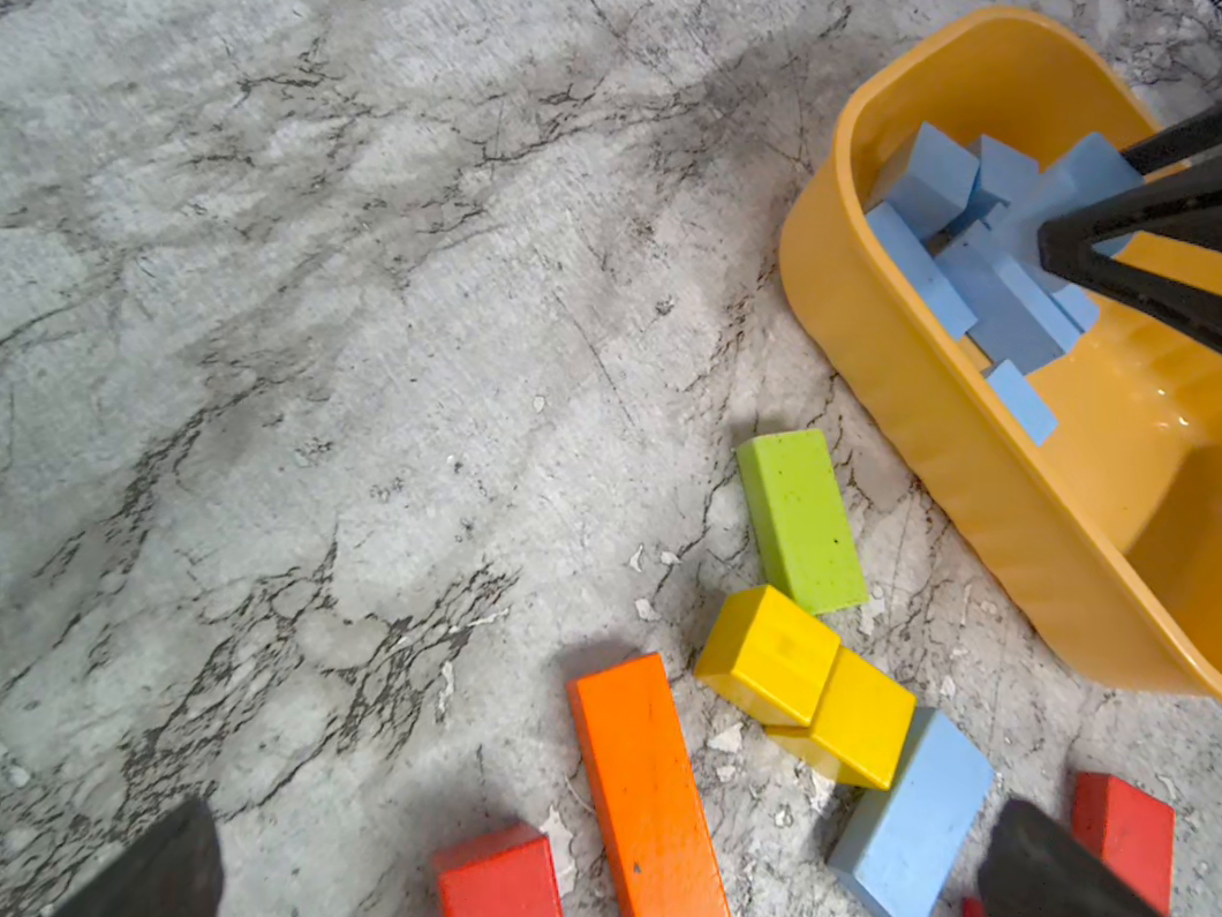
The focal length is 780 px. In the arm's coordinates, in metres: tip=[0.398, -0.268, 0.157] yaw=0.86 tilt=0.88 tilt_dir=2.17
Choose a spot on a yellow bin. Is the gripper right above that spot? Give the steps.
Yellow bin: pixel (1191, 536)
Going straight down, the gripper lands at: (441, 771)
Gap right in the image ~ 0.302 m
Gap up in the image ~ 0.079 m
Image right, in the arm's axes = (cos(yaw), sin(yaw)) = (cos(0.86), sin(0.86)) = (0.652, 0.758)
Image up, in the arm's axes = (-sin(yaw), cos(yaw)) = (-0.758, 0.652)
Move = gap right * image right + gap up * image up = 0.302 * (0.652, 0.758) + 0.079 * (-0.758, 0.652) = (0.137, 0.280) m
New position = tip + move = (0.398, -0.268) + (0.137, 0.280) = (0.535, 0.012) m
Distance to move = sqrt(0.137**2 + 0.280**2) = 0.312 m
Lined up (within 0.02 m)? 0.312 >= 0.02, so no
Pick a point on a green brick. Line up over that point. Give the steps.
Green brick: pixel (799, 517)
Going straight down, the gripper lands at: (441, 771)
Gap right in the image ~ 0.112 m
Gap up in the image ~ 0.072 m
Image right, in the arm's axes = (cos(yaw), sin(yaw)) = (cos(0.86), sin(0.86)) = (0.652, 0.758)
Image up, in the arm's axes = (-sin(yaw), cos(yaw)) = (-0.758, 0.652)
Move = gap right * image right + gap up * image up = 0.112 * (0.652, 0.758) + 0.072 * (-0.758, 0.652) = (0.018, 0.132) m
New position = tip + move = (0.398, -0.268) + (0.018, 0.132) = (0.416, -0.136) m
Distance to move = sqrt(0.018**2 + 0.132**2) = 0.133 m
Lined up before moving (within 0.02 m)? 0.133 >= 0.02, so no
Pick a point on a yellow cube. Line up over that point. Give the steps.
Yellow cube: pixel (768, 652)
Going straight down, the gripper lands at: (441, 771)
Gap right in the image ~ 0.090 m
Gap up in the image ~ 0.031 m
Image right, in the arm's axes = (cos(yaw), sin(yaw)) = (cos(0.86), sin(0.86)) = (0.652, 0.758)
Image up, in the arm's axes = (-sin(yaw), cos(yaw)) = (-0.758, 0.652)
Move = gap right * image right + gap up * image up = 0.090 * (0.652, 0.758) + 0.031 * (-0.758, 0.652) = (0.035, 0.088) m
New position = tip + move = (0.398, -0.268) + (0.035, 0.088) = (0.433, -0.180) m
Distance to move = sqrt(0.035**2 + 0.088**2) = 0.095 m
Lined up before moving (within 0.02 m)? 0.095 >= 0.02, so no
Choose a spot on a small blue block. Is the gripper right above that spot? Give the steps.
Small blue block: pixel (906, 829)
Going straight down, the gripper lands at: (441, 771)
Gap right in the image ~ 0.141 m
Gap up in the image ~ -0.016 m
Image right, in the arm's axes = (cos(yaw), sin(yaw)) = (cos(0.86), sin(0.86)) = (0.652, 0.758)
Image up, in the arm's axes = (-sin(yaw), cos(yaw)) = (-0.758, 0.652)
Move = gap right * image right + gap up * image up = 0.141 * (0.652, 0.758) + (-0.016) * (-0.758, 0.652) = (0.104, 0.096) m
New position = tip + move = (0.398, -0.268) + (0.104, 0.096) = (0.502, -0.172) m
Distance to move = sqrt(0.104**2 + 0.096**2) = 0.142 m
Lined up (within 0.02 m)? 0.142 >= 0.02, so no
